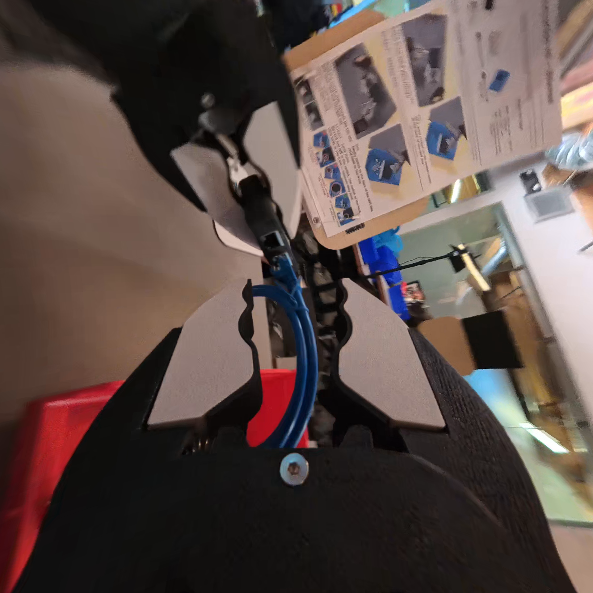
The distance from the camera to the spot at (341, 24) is 0.40 m.
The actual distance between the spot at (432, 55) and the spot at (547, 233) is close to 3.89 m.
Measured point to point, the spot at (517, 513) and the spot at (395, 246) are 2.33 m apart.
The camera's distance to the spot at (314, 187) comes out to 0.48 m.
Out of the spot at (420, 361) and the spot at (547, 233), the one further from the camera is the spot at (547, 233).
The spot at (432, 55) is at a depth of 0.42 m.
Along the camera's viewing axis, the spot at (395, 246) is 2.18 m out.
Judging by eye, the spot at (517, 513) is 0.05 m from the camera.
